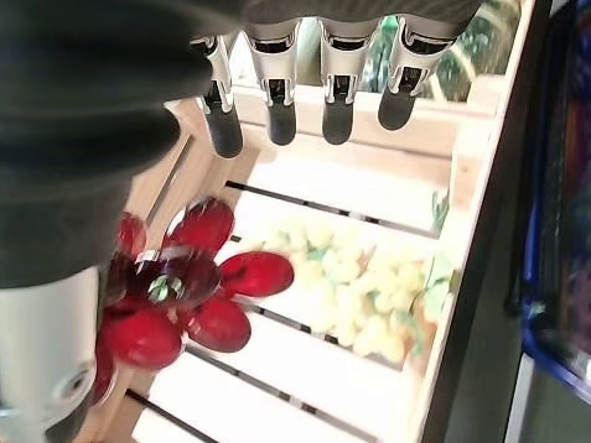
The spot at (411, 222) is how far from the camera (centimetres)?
Close to 45.4 centimetres.

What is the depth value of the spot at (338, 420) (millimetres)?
About 395 millimetres from the camera.

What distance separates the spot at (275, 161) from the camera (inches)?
It's roughly 21.4 inches from the lens.

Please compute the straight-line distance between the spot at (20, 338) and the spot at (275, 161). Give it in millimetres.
Somewhere around 490 millimetres.

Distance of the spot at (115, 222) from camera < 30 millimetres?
No

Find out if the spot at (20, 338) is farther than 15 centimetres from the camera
No

